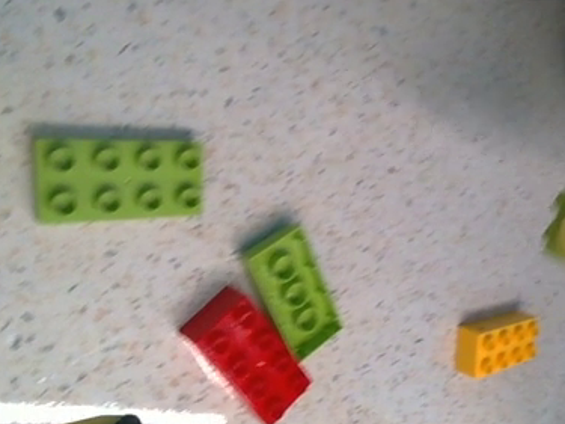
Q1. If this photo were flipped left to right, would the orange-yellow brick at (494, 344) appear to the left or right of the small green brick at (89, 180)?
A1. Left.

Q2. After mirroring the image horizontally, which of the two has the larger x coordinate, the orange-yellow brick at (494, 344) or the small green brick at (89, 180)?
A2. The small green brick.

Q3. Would the orange-yellow brick at (494, 344) need a longer hook than the small green brick at (89, 180) to pull it in to the camera?
A3. Yes.

